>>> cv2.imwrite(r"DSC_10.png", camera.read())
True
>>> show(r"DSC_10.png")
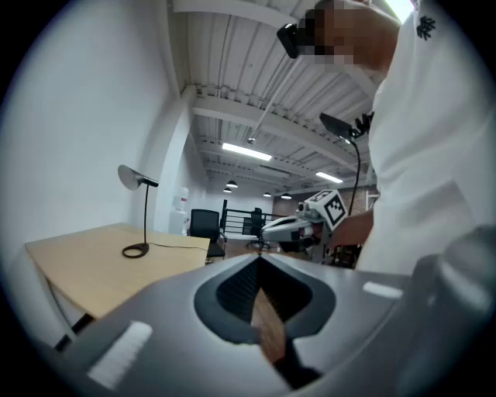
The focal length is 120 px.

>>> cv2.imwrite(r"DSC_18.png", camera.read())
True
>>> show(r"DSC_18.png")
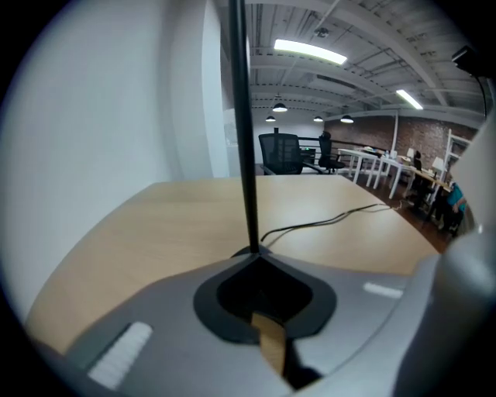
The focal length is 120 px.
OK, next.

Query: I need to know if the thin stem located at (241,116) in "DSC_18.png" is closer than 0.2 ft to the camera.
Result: Nope.
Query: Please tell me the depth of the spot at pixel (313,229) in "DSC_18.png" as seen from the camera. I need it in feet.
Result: Around 0.7 ft.
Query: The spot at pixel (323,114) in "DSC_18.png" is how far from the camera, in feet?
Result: Around 12.0 ft.
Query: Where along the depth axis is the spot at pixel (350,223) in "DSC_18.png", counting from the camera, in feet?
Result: Around 0.7 ft.
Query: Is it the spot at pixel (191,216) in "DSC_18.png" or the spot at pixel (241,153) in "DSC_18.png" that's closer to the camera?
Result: The spot at pixel (241,153) in "DSC_18.png".
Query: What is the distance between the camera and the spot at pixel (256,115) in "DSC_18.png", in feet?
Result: Around 12.3 ft.
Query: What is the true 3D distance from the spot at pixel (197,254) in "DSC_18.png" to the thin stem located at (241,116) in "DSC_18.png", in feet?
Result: Around 0.6 ft.
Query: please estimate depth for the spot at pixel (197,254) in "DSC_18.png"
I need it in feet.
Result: Around 0.5 ft.
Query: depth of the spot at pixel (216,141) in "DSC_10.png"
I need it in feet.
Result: Around 10.4 ft.
